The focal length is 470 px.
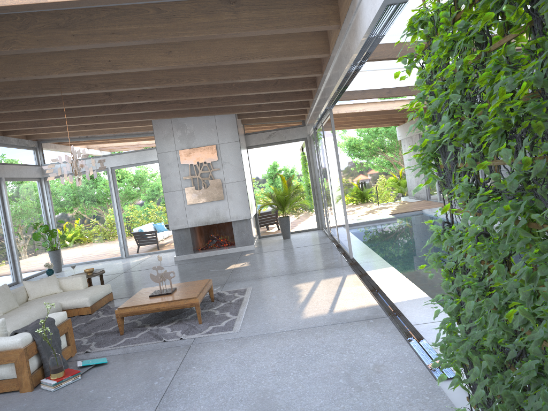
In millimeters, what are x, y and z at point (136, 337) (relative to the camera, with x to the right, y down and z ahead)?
(-1649, 1584, 5700)

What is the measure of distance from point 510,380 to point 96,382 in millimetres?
3758

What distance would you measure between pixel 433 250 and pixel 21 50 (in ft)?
23.1

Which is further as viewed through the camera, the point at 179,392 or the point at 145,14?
the point at 145,14

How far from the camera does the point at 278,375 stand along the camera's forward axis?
13.1 ft

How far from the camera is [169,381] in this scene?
167 inches

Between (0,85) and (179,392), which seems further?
(0,85)

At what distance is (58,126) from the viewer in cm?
1109

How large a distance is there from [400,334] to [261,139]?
31.9ft

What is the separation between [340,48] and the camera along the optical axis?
17.6ft

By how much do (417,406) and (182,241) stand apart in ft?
30.4

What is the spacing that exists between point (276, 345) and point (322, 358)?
0.64m

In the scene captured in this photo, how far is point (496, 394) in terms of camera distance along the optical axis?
1929mm

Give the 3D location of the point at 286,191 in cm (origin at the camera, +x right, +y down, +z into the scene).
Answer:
(32, -37, 1250)

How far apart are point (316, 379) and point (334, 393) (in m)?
0.31

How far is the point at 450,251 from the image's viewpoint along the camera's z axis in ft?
8.57

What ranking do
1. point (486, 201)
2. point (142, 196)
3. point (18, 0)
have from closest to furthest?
point (486, 201) → point (18, 0) → point (142, 196)

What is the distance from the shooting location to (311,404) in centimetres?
342

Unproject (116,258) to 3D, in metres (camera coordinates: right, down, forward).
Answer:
(-4.62, 1.56, 13.91)

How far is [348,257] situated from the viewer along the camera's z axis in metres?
8.82

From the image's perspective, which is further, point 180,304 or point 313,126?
point 313,126

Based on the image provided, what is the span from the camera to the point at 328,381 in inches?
147

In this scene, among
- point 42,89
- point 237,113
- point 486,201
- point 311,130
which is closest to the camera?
point 486,201
